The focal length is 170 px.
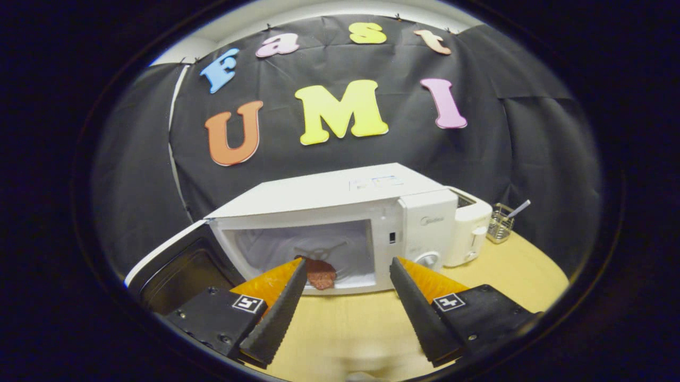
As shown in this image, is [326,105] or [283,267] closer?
[283,267]

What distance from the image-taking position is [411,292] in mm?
84

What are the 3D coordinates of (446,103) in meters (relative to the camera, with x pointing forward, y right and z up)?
(0.550, 0.467, 0.470)

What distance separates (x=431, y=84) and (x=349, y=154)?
553 millimetres

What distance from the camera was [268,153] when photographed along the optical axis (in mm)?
627

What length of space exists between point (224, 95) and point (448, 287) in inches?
40.45

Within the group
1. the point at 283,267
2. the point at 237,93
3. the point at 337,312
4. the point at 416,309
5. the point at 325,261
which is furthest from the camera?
the point at 237,93

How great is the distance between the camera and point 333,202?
0.753ft

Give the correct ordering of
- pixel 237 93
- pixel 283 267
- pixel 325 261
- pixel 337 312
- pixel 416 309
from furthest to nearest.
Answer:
pixel 237 93
pixel 325 261
pixel 337 312
pixel 283 267
pixel 416 309

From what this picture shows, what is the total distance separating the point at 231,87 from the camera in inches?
20.98

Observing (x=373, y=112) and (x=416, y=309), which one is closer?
(x=416, y=309)

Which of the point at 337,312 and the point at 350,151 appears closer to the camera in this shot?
the point at 337,312

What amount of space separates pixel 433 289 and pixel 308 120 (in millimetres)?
692

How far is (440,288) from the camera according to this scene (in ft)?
0.262

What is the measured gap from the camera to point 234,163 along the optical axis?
2.071 ft

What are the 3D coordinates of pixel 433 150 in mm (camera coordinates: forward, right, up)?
(616, 378, 212)

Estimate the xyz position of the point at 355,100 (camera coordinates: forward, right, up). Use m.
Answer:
(0.589, 0.052, 0.435)

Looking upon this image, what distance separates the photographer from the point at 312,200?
0.253 meters

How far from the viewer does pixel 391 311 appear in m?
0.243

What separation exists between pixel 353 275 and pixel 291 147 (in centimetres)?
55.6

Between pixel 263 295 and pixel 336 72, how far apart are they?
2.698ft

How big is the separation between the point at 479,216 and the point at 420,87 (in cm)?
66.2

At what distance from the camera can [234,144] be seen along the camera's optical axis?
1.995 ft
